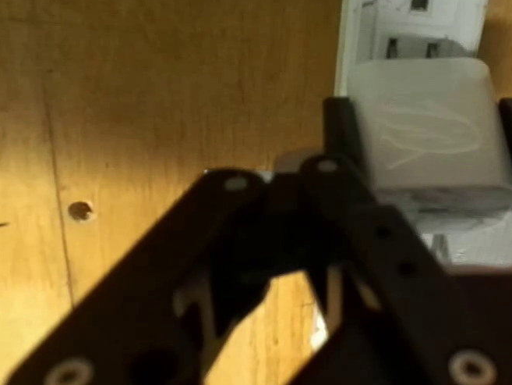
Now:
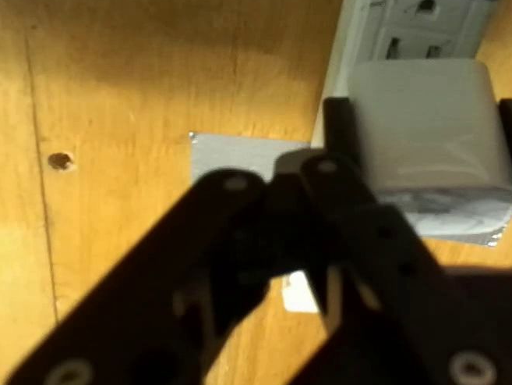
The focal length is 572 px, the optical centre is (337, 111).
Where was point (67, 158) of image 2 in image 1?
[87, 208]
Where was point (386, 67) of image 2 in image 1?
[384, 66]
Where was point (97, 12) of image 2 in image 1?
[108, 50]
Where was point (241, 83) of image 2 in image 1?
[251, 113]
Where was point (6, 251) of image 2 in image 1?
[31, 315]
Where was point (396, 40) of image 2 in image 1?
[393, 40]
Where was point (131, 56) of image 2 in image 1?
[142, 93]
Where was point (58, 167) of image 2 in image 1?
[78, 218]
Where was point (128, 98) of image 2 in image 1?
[142, 137]
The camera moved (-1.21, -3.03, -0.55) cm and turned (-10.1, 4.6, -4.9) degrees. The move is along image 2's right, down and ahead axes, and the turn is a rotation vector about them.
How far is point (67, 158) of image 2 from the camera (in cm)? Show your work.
In image 1: (87, 208)
Lens distortion: small
With the camera's turn undone = (87, 208) rotated by (10.1, -4.6, 4.9) degrees = (30, 84)
Parallax in y = 84 - 158 = -74 px
Pixels from centre = 84 - 111 = -27 px
Depth = (focal length * move down - pixels from centre * move ahead) / parallax = (572 * (-3.03) - (-27) * (-0.55)) / (-74) = (-1733.16 - 14.85) / (-74) = -1748.01 / (-74) = 23.6 cm
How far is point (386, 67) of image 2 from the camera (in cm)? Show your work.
In image 1: (384, 66)
Lens distortion: small
With the camera's turn undone = (384, 66) rotated by (10.1, -4.6, 4.9) degrees = (347, -35)
Parallax in y = -35 - 67 = -102 px
Pixels from centre = -35 - 111 = -146 px
Depth = (focal length * move down - pixels from centre * move ahead) / parallax = (572 * (-3.03) - (-146) * (-0.55)) / (-102) = (-1733.16 - 80.3) / (-102) = -1813.46 / (-102) = 17.8 cm
